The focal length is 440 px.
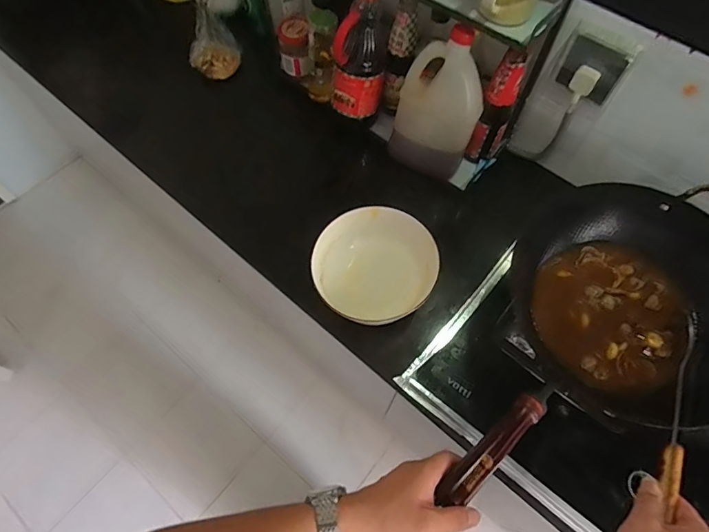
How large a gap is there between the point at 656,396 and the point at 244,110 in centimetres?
103.3

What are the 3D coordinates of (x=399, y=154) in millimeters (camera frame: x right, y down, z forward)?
(84, -208, 820)

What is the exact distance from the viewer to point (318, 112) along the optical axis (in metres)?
1.071

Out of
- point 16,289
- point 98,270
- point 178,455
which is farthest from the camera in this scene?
point 98,270

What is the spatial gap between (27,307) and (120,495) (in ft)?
2.671

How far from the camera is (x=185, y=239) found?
2.294 meters

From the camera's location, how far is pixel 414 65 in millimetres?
733

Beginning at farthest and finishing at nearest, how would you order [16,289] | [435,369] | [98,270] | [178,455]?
[98,270] → [16,289] → [178,455] → [435,369]

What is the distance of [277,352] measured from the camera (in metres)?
1.472

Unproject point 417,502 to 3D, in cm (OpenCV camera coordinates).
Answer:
(5.9, 22.1, 41.2)

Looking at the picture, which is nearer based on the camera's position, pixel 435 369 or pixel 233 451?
pixel 435 369

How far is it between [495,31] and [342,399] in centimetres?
109.7

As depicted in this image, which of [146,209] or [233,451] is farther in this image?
[146,209]

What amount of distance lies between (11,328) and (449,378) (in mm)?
1678

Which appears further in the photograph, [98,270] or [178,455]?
[98,270]

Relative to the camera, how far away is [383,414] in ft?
4.431

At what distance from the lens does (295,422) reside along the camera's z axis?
139.0 centimetres

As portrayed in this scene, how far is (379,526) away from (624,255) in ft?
1.811

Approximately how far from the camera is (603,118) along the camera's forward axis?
71.4 centimetres

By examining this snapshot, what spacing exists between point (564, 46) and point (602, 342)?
0.443 metres

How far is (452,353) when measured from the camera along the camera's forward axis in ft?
2.355

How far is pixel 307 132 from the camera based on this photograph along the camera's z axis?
3.589 ft

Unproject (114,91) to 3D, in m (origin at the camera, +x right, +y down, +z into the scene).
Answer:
(-0.854, -0.620, 1.564)
